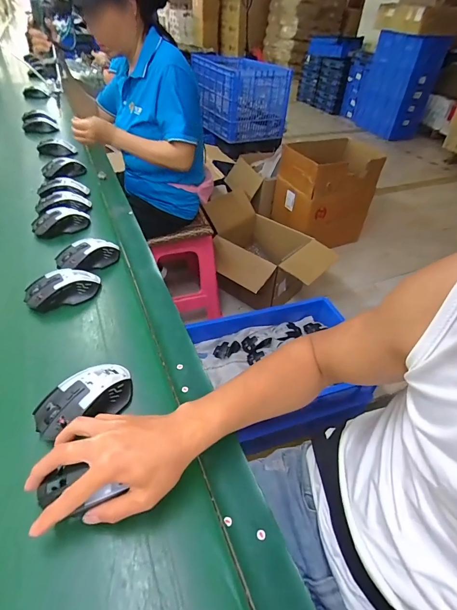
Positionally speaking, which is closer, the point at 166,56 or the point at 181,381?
the point at 181,381

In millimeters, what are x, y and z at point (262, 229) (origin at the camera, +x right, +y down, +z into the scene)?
(176, -382, 1700)

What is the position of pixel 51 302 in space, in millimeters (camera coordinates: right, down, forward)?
(-284, -4, 536)

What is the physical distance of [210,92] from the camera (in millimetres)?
2156

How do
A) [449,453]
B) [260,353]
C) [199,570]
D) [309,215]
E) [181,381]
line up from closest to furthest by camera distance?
1. [449,453]
2. [199,570]
3. [181,381]
4. [260,353]
5. [309,215]

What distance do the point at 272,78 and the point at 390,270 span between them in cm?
139.3

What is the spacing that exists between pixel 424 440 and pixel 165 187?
1.042 m

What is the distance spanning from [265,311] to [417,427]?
3.104 feet

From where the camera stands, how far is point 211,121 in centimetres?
220.9

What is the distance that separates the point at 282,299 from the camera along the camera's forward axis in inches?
62.10

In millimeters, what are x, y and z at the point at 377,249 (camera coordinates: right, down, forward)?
(900, -334, 2020)

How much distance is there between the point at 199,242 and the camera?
4.147 feet

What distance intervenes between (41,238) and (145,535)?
24.15 inches

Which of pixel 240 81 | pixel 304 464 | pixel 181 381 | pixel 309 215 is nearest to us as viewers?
pixel 181 381

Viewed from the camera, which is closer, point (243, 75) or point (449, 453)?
point (449, 453)

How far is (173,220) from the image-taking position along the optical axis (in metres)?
1.171

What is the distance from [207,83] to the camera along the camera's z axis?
2.140 meters

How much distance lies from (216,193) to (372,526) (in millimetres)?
1887

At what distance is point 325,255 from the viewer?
4.887 feet

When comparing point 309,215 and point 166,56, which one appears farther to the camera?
point 309,215

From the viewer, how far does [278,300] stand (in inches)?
62.12

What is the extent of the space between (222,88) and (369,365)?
2240 mm

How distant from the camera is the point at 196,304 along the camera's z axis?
4.765ft
